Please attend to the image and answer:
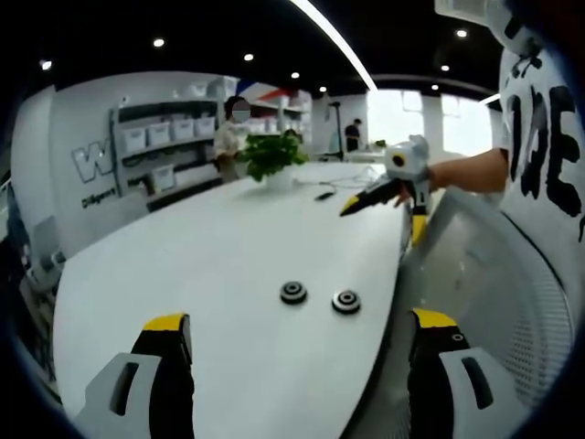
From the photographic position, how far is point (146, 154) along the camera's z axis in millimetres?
1810

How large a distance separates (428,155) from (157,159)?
2.829 m

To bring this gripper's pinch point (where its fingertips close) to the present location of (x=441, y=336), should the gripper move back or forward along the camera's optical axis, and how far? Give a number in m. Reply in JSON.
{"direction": "back", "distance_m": 0.051}

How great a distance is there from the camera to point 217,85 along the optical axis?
80.81 inches

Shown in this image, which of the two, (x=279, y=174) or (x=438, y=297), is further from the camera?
(x=279, y=174)

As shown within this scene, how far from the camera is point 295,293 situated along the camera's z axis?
11.62 inches

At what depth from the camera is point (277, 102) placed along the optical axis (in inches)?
123.27

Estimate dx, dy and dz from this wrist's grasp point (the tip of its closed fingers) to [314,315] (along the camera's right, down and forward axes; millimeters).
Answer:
(24, 78, 156)

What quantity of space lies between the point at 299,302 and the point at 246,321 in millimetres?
89

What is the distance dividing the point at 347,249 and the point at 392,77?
4879mm

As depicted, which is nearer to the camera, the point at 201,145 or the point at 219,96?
the point at 219,96

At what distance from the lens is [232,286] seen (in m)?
0.343

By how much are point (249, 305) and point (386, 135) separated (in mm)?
5091

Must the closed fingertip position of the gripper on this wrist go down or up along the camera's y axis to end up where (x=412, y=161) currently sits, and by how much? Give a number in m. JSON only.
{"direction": "up", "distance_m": 0.163}

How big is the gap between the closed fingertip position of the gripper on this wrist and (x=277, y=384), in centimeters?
14.1

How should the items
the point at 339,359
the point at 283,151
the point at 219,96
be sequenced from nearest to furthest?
the point at 339,359
the point at 283,151
the point at 219,96

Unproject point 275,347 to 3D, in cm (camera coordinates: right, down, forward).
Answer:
(-2.8, 16.3, 22.3)

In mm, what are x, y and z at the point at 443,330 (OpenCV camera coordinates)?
(76, 54, 68)

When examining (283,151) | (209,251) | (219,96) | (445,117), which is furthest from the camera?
(445,117)

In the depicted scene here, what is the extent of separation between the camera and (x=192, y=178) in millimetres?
2281

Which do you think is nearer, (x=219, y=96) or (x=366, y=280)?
(x=366, y=280)

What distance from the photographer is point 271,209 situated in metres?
0.728

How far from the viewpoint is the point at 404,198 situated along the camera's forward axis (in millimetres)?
350

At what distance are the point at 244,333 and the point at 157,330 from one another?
20.5 centimetres

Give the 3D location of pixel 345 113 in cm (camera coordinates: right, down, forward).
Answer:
(128.7, -295.6, 447.3)

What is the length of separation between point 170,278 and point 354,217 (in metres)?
0.540

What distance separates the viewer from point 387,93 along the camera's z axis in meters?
3.747
